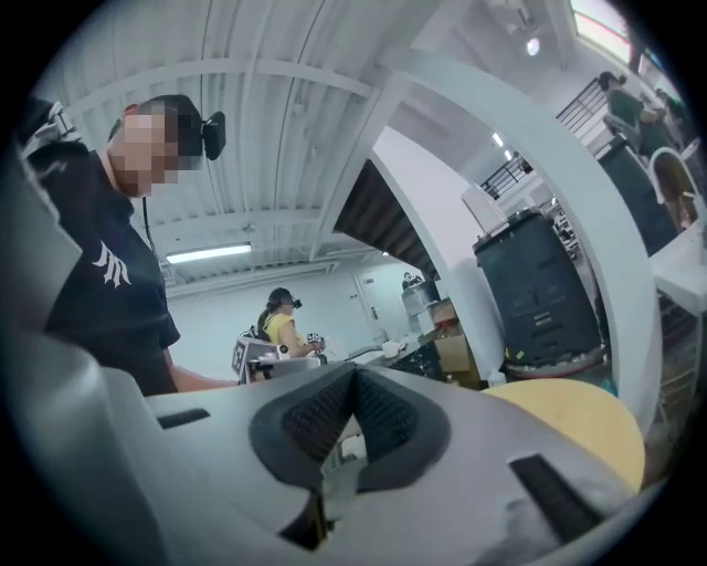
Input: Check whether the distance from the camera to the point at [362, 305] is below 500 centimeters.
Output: Yes.
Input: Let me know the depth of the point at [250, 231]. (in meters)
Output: Looks like 1.693 meters.
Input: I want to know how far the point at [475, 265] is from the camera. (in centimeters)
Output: It's about 120.2 centimeters away.
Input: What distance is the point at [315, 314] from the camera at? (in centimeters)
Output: Its depth is about 326.1 centimeters.
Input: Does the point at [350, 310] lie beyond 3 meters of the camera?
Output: Yes.
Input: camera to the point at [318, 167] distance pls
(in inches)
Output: 65.2 inches from the camera.
